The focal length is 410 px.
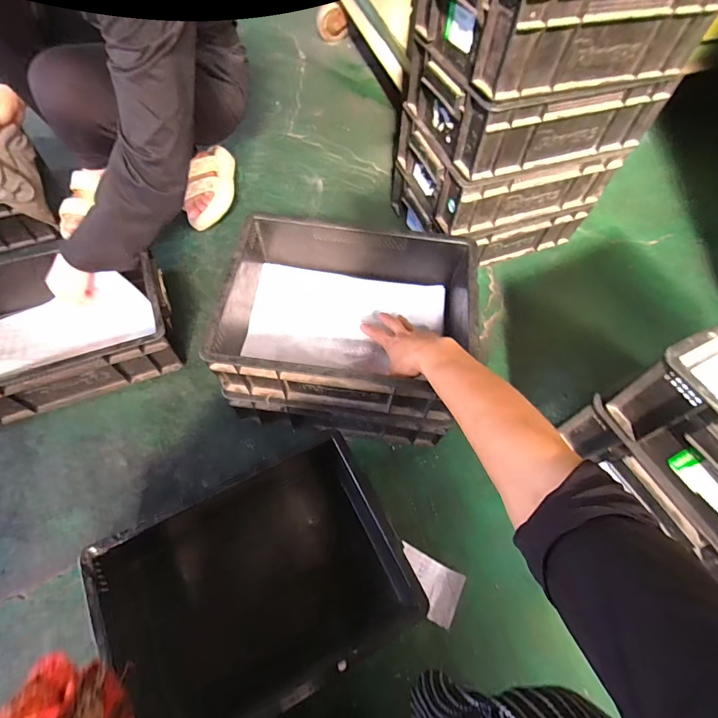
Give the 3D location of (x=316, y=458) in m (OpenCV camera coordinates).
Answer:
(-0.066, 0.153, 0.630)

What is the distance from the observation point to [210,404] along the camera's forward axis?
0.695 metres

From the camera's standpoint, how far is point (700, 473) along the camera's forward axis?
39.9 cm

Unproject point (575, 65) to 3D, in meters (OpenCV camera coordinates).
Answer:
(0.284, -0.385, 0.538)

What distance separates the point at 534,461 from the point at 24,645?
66.3cm

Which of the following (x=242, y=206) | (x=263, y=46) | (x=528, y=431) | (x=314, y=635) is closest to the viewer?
(x=528, y=431)

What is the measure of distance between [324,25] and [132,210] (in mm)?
1032

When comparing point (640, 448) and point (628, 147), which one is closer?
point (640, 448)

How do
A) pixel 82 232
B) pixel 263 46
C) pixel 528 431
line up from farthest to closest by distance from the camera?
pixel 263 46 → pixel 82 232 → pixel 528 431

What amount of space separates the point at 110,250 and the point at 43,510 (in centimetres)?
40.8

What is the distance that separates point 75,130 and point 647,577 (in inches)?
30.74

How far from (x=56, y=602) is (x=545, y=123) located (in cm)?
95.3

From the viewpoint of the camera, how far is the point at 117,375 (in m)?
0.680

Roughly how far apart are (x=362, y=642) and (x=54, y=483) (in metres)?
0.513

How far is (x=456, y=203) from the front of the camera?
687mm

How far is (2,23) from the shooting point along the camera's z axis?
0.546 m

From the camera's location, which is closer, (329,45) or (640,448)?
(640,448)

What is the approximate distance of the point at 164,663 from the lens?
1.705 ft

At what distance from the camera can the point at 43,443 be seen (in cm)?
65.6

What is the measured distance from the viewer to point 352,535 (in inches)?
23.68

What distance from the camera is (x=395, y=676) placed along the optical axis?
532 millimetres

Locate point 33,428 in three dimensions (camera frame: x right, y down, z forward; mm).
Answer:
(-529, 113, 666)

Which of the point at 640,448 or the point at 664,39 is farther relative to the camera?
the point at 664,39
